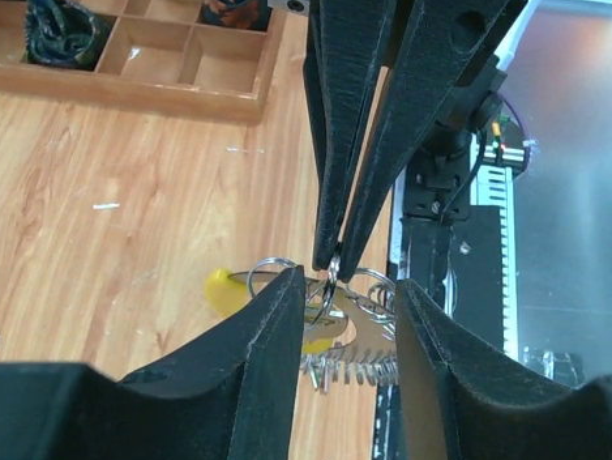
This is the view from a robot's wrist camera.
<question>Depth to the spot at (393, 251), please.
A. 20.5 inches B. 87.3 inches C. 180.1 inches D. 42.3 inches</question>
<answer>A. 20.5 inches</answer>
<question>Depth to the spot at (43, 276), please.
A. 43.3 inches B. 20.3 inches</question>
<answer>B. 20.3 inches</answer>
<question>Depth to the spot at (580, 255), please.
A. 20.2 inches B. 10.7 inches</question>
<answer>A. 20.2 inches</answer>
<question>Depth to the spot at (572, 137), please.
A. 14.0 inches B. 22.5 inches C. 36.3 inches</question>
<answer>B. 22.5 inches</answer>
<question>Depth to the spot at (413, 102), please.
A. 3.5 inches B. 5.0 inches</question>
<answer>B. 5.0 inches</answer>
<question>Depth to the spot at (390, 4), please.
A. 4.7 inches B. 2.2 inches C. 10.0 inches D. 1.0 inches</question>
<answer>A. 4.7 inches</answer>
